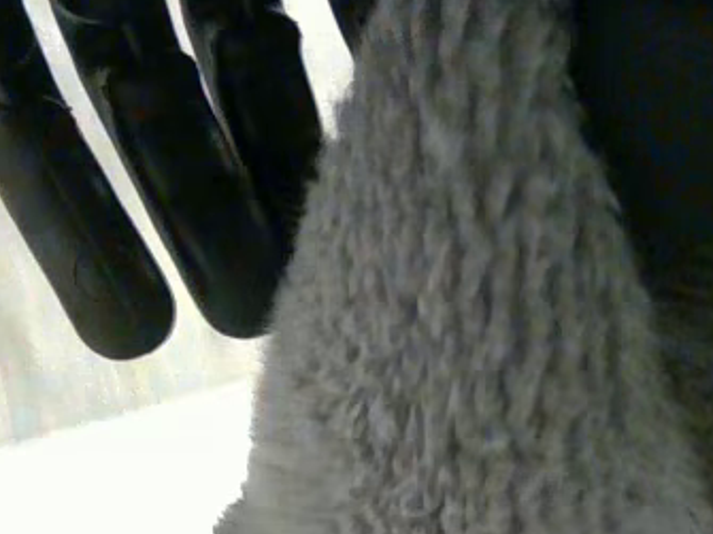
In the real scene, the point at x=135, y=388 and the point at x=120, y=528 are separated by 25.9 cm, point to point.
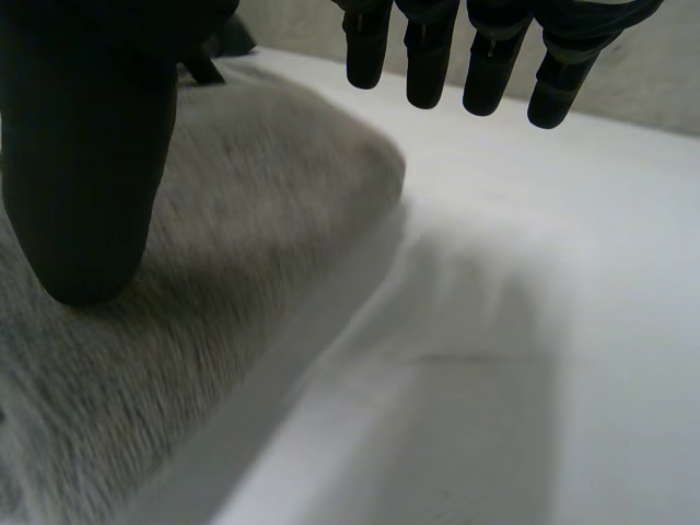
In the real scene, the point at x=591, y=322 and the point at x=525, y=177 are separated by 16.6 cm, point to point.
